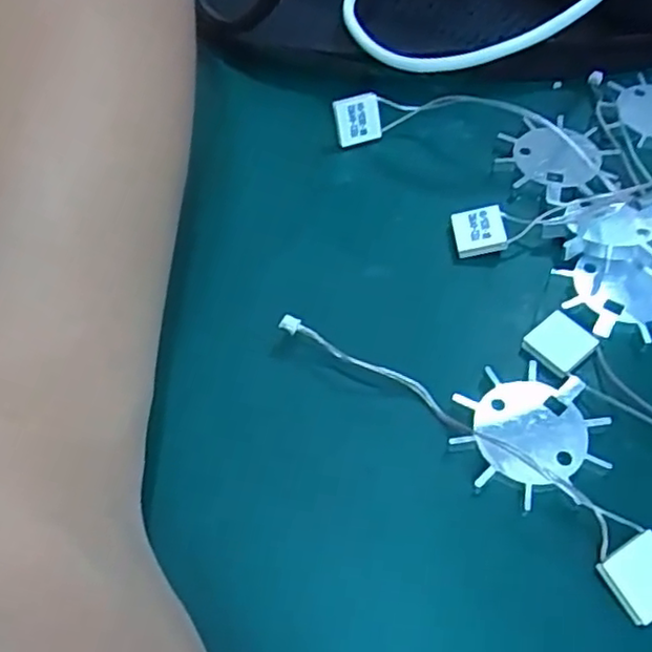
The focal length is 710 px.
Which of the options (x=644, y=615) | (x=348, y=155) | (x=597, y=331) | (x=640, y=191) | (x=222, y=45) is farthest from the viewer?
(x=222, y=45)

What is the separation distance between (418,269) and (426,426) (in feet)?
0.182

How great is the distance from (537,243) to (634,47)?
111 mm

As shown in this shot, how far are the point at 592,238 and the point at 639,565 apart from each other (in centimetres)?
9.7

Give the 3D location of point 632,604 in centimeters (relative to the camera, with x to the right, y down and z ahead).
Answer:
(6.9, 6.3, 16.0)

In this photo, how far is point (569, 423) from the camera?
18.6cm

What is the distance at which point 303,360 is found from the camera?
0.661 ft

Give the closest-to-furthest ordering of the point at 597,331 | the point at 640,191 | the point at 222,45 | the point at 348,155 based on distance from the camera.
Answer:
the point at 597,331, the point at 640,191, the point at 348,155, the point at 222,45

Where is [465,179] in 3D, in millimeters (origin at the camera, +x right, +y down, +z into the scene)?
(48, -51, 241)

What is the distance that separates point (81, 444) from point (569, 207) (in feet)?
0.525

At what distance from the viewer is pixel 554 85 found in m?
0.269

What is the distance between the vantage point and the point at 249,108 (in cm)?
26.1

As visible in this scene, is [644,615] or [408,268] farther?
[408,268]

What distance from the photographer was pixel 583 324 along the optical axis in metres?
0.203

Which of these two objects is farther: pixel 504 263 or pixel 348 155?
pixel 348 155

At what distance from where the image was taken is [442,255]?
224 millimetres

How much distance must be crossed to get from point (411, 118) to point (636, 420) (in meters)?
0.133

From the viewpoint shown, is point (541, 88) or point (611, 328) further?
point (541, 88)

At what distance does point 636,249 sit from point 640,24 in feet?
0.360

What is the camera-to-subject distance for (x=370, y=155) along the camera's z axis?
25.3cm

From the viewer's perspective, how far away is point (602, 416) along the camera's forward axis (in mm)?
186

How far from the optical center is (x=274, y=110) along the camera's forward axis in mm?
264

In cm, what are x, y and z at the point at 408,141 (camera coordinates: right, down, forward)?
(3.0, -6.8, 25.6)
